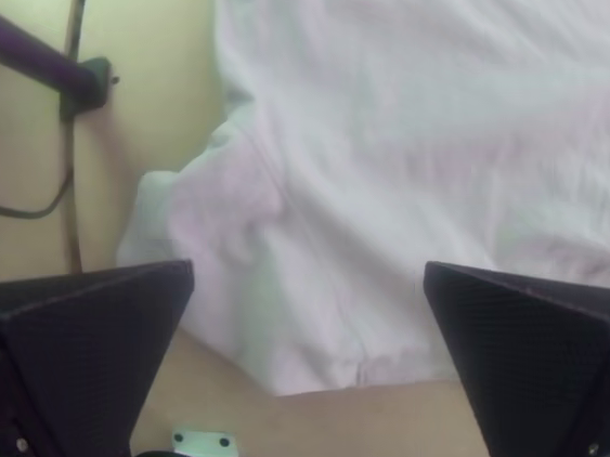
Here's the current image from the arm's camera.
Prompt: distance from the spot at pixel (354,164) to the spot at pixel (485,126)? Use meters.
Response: ~0.097m

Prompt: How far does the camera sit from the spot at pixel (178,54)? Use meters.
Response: ~0.253m

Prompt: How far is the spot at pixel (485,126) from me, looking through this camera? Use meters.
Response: ~0.229m

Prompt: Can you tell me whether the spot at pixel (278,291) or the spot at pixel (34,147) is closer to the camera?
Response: the spot at pixel (278,291)

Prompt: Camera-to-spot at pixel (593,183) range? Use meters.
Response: ~0.230m

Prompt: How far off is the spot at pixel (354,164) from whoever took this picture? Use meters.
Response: ~0.238m

